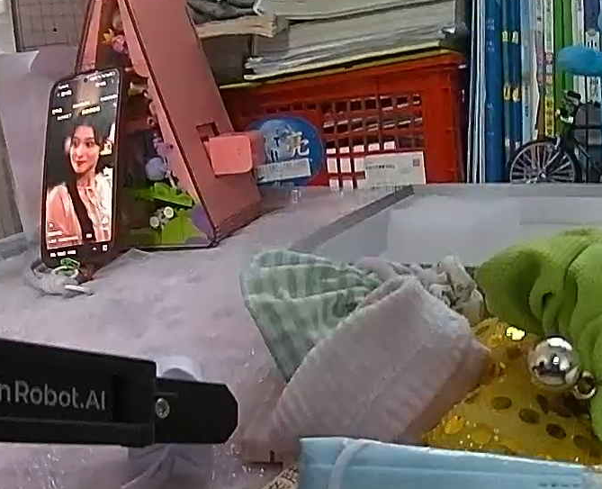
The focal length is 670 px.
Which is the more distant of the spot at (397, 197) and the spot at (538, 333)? The spot at (397, 197)
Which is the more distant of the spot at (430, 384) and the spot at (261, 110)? The spot at (261, 110)
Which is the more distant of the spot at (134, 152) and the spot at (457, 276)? The spot at (134, 152)
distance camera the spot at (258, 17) Approx. 60.8 cm
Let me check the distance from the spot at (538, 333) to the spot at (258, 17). Approx. 50.3 cm
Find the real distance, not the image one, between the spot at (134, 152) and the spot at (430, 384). Approx. 46.7 cm
